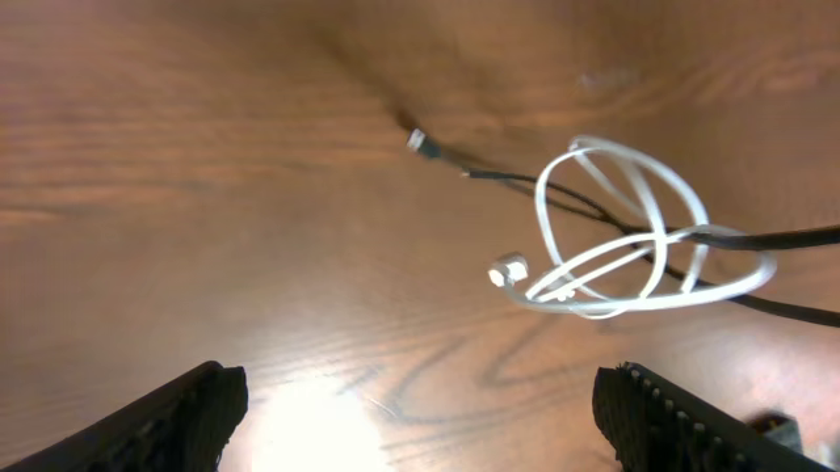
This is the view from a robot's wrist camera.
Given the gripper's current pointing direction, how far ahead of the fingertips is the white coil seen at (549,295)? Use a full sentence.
The along-axis distance from the fingertips to the white coil seen at (549,295) works out to 287 mm.

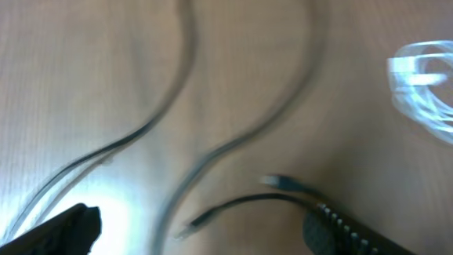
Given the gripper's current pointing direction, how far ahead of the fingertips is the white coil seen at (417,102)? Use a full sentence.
The along-axis distance from the fingertips to the white coil seen at (417,102) works out to 171 mm.

